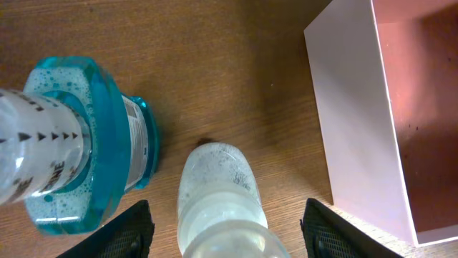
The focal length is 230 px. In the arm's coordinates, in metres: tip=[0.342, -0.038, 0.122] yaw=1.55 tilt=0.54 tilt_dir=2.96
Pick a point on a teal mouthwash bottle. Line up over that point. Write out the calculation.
Teal mouthwash bottle: pixel (80, 136)
Where the gripper would land: (227, 211)
Offset right in the image ≈ -0.052 m
Offset up in the image ≈ 0.029 m
Image right, in the arm's axes = (cos(yaw), sin(yaw)) = (cos(1.55), sin(1.55)) = (0.021, 1.000)
Image up, in the arm's axes = (-sin(yaw), cos(yaw)) = (-1.000, 0.021)
Move = offset right × image right + offset up × image up = -0.052 × (0.021, 1.000) + 0.029 × (-1.000, 0.021) = (-0.030, -0.051) m
Target = tip + move = (0.342, -0.038) + (-0.030, -0.051) = (0.312, -0.089) m
Length of the move = √((-0.030)² + (-0.051)²) = 0.059 m
Already lined up (within 0.02 m)? 0.059 ≥ 0.02, so no
